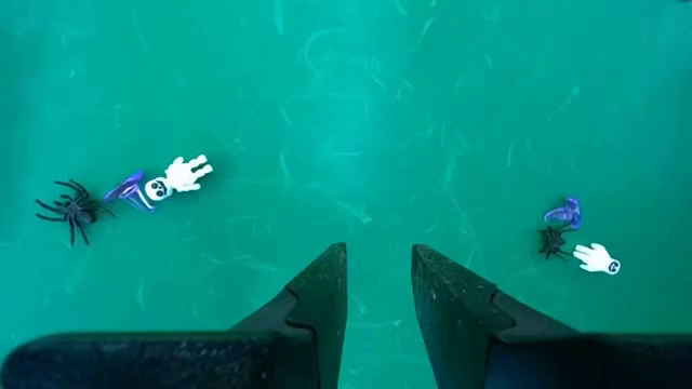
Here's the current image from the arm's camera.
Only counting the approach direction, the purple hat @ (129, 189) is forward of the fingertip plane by 0.080 m.
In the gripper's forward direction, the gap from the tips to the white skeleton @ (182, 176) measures 0.083 m.
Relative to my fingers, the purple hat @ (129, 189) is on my left.
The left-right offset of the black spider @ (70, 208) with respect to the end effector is 0.156 m to the left.
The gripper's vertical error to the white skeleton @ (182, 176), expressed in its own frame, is 0.002 m up.
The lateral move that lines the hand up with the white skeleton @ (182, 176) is 0.100 m to the left.
